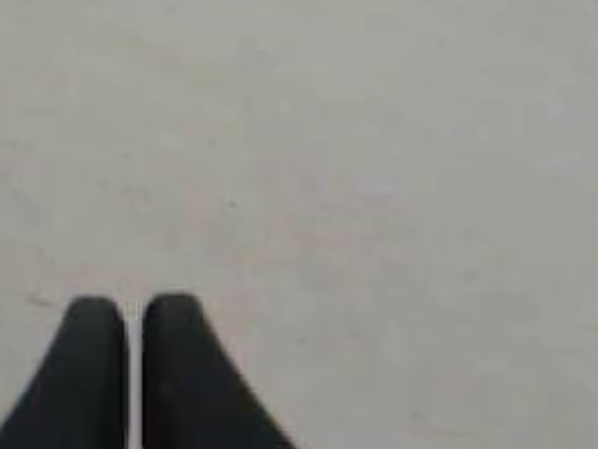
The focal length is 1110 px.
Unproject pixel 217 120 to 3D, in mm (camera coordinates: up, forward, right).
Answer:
(42, 455, -33)

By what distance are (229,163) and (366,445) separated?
0.408 feet

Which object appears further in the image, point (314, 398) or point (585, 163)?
point (585, 163)

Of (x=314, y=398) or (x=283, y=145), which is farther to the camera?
(x=283, y=145)

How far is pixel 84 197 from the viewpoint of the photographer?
38.8 cm

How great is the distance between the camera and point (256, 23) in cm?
52.4

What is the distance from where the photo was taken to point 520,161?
53.8 cm

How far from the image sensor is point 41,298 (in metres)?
0.347

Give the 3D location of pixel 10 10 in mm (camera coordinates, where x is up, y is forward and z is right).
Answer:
(88, 445, -119)

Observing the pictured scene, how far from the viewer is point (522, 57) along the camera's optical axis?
24.45 inches

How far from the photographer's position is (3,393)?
1.042ft

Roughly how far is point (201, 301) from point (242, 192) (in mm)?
64

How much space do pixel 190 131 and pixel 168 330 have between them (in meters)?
0.339

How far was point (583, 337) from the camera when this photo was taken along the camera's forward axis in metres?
0.462

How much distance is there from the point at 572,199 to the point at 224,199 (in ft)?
0.619

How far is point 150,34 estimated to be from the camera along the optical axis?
479mm

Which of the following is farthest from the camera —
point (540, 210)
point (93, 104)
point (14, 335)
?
point (540, 210)

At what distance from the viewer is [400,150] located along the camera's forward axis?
19.71 inches

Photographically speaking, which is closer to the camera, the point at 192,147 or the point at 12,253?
the point at 12,253

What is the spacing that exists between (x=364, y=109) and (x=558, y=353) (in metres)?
0.135

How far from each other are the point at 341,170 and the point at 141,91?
90mm

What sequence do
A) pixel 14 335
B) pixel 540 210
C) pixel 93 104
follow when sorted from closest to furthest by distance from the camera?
1. pixel 14 335
2. pixel 93 104
3. pixel 540 210

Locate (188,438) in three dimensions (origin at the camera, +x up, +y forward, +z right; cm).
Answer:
(-1.7, 9.0, -0.9)
